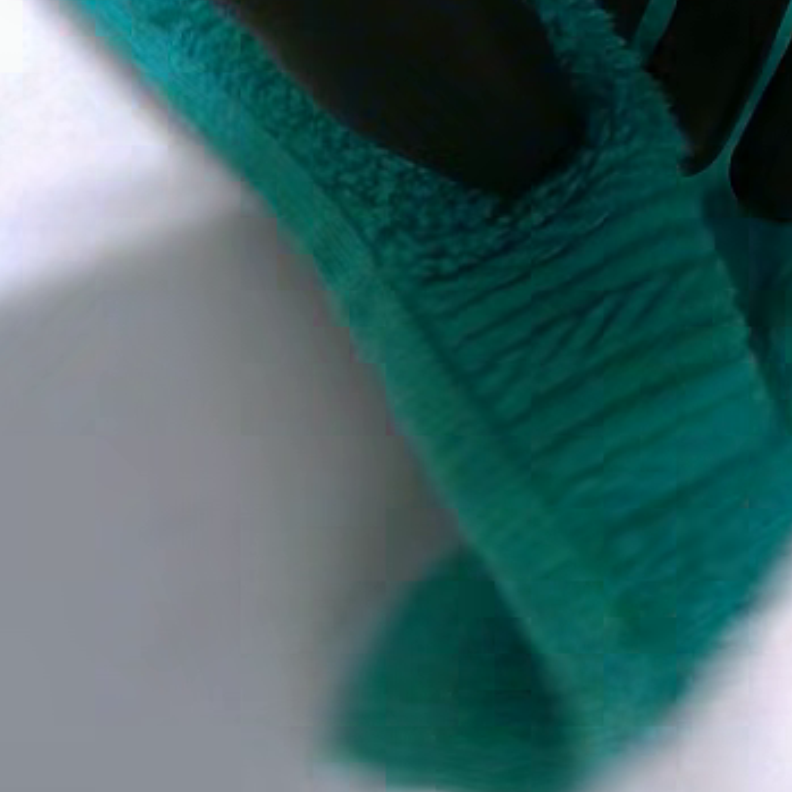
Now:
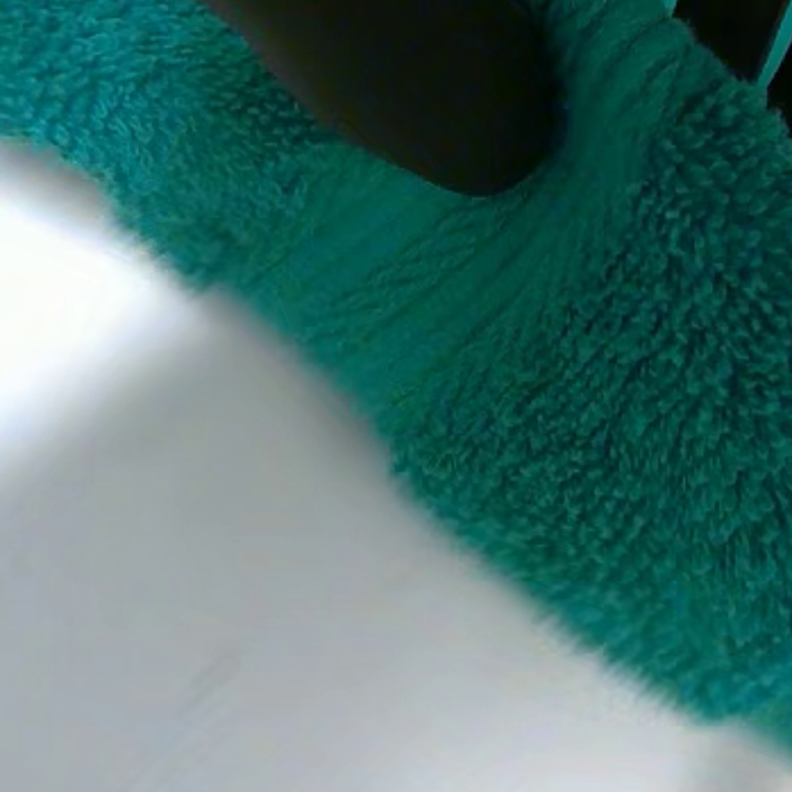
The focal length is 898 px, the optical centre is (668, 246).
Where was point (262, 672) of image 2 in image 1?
out of view
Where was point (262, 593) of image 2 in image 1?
out of view
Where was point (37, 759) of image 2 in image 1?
out of view
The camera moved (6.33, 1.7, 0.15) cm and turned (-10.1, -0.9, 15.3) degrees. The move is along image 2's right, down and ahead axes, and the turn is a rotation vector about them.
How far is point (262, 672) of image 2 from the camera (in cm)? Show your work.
Match in image 1: out of view, so can't triangulate
Depth by eye ≈ 11.7 cm
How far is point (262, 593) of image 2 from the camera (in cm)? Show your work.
Match in image 1: out of view, so can't triangulate
Depth by eye ≈ 12.0 cm
